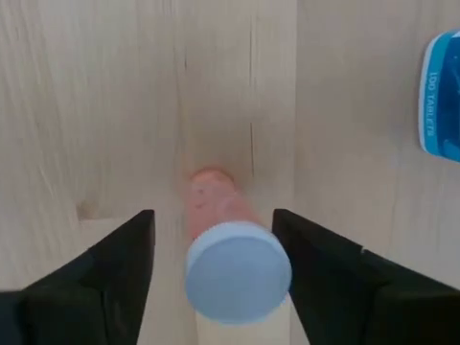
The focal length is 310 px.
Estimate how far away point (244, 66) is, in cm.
12.0
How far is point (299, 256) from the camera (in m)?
0.089
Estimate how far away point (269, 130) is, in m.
0.128
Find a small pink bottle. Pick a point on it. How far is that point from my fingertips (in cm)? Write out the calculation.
Where the fingertips would meet: at (216, 221), depth ~ 10.9 cm
Small pink bottle: at (238, 263), depth ~ 7.6 cm
Ahead = object depth - fingertip depth = 7.6 - 10.9 = -3.3 cm
Right of the fingertips ~ 0.2 cm
Down from the fingertips ~ 0.5 cm
Straight-line distance = sqrt(ahead**2 + right**2 + down**2) = sqrt((-3.3)**2 + 0.2**2 + 0.5**2) = 3.3 cm
